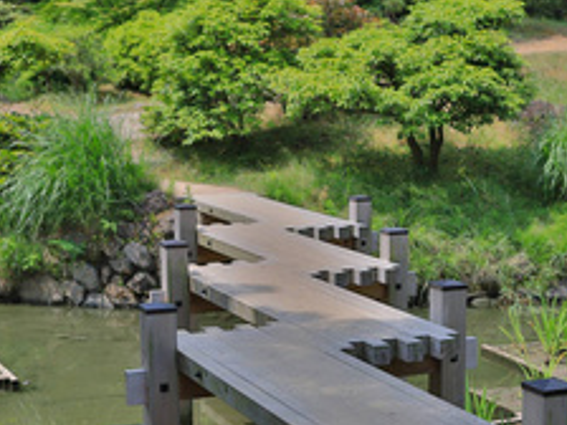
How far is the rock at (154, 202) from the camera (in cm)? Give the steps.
Opposite edges: (139, 203), (173, 203)
True span ≈ 35.9 cm
Span in the image = 173 - 139 = 34 px
Focal length ≈ 1160 px
Distance from the camera = focal length × true span / span in the image = 1160 × 35.9 / 34 = 1224.8 cm
